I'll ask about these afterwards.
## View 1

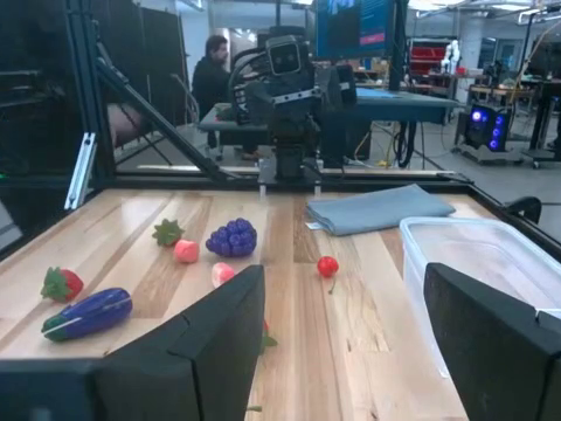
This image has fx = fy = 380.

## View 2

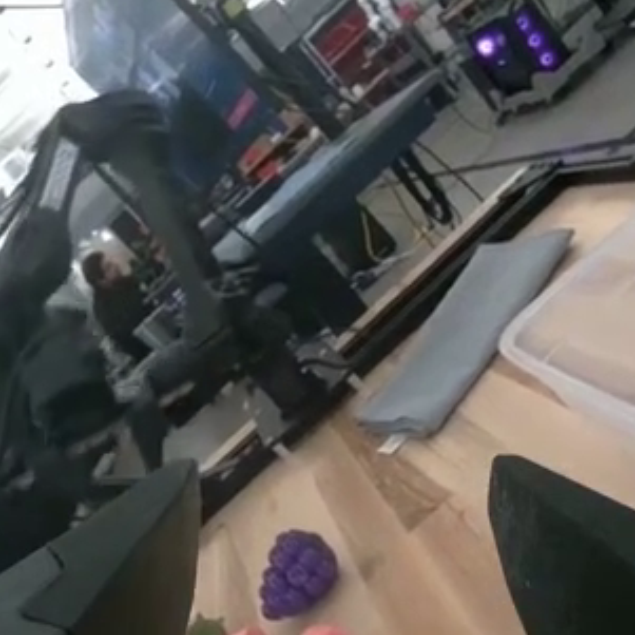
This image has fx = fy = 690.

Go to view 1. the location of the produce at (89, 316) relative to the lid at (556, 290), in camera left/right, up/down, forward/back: 41.6 cm to the left, 2.6 cm down and 1.3 cm forward
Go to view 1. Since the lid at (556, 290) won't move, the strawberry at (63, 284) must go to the right in the image to meet it.
